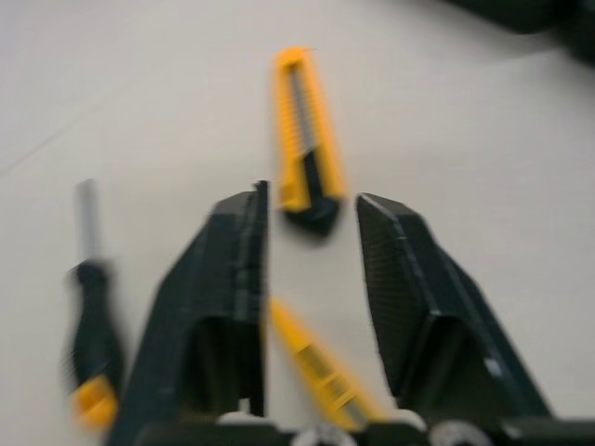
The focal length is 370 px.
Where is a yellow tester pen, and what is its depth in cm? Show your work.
Location: (341, 400)
Edges: (304, 381), (330, 356)
Size in pixels = √((330 − 304)² + (381 − 356)²) = 36 px
Actual size ≈ 1.5 cm
Depth = focal length × actual size / size in pixels = 370 × 1.5 / 36 = 15.4 cm
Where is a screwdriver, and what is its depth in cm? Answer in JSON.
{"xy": [99, 386], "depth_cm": 16.8}
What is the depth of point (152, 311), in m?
0.06
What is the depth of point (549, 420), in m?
0.05
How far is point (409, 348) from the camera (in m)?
0.06
